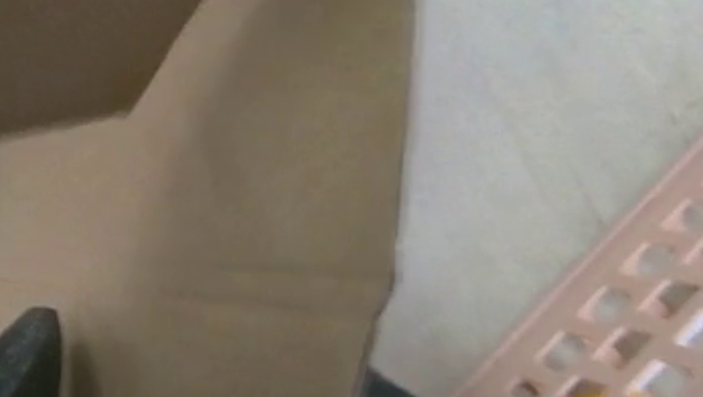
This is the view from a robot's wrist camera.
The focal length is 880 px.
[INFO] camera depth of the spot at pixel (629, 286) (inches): 12
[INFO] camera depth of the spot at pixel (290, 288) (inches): 4
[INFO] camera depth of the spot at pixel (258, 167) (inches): 5
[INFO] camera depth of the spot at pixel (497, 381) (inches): 12
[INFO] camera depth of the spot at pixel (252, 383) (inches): 4
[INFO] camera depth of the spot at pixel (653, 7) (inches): 13
